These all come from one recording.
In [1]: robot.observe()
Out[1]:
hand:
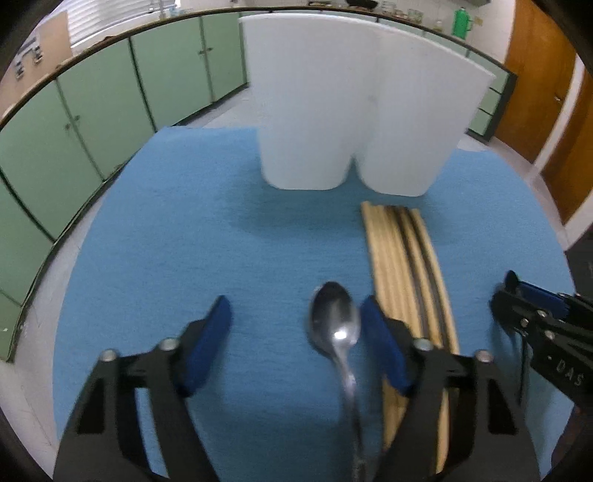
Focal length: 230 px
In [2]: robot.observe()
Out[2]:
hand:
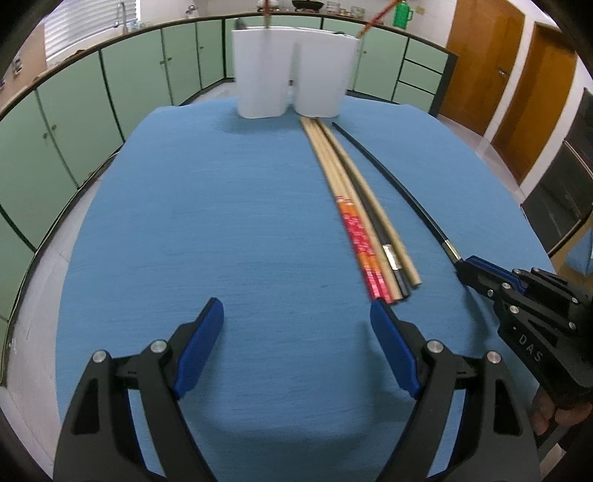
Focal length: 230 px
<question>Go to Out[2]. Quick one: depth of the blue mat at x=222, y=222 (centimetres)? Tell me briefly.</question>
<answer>16.0cm, roughly.</answer>
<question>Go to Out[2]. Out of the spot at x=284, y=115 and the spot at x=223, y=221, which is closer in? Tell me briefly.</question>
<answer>The spot at x=223, y=221 is closest.</answer>
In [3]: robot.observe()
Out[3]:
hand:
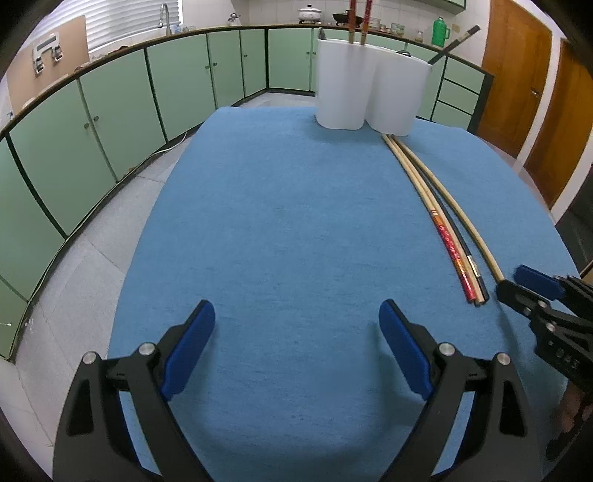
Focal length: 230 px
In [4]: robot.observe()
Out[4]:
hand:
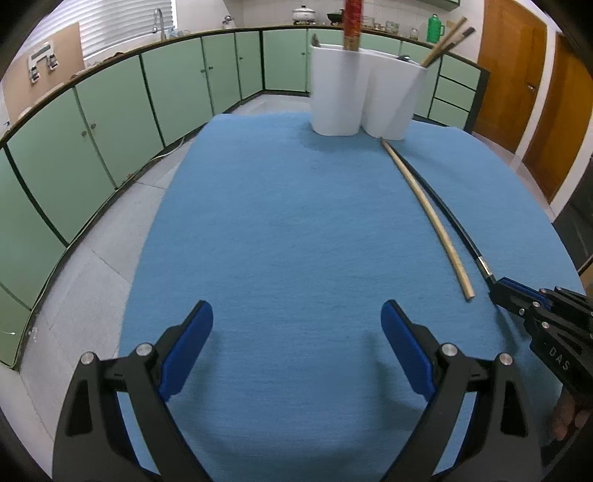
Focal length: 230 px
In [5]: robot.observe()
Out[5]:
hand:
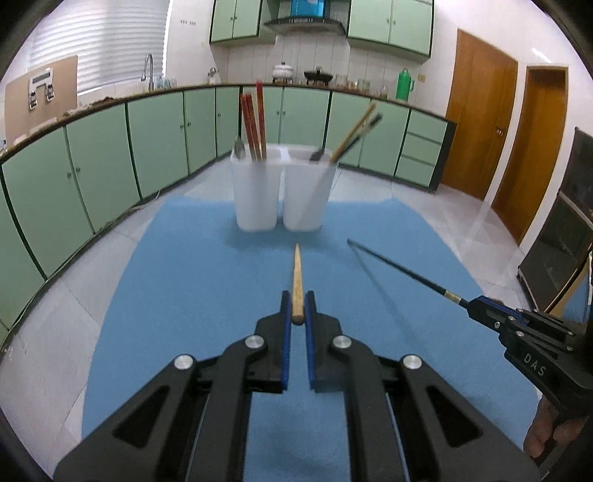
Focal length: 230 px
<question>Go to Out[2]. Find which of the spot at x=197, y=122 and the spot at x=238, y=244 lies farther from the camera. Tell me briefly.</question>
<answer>The spot at x=197, y=122, I'd say.</answer>
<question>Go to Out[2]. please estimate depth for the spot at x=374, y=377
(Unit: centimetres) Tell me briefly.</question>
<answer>Approximately 10.7cm.</answer>
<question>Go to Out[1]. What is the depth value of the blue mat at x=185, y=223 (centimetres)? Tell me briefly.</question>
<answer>Estimated at 15.9cm.</answer>
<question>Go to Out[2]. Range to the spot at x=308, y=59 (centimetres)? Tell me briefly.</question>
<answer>Maybe 19.1cm.</answer>
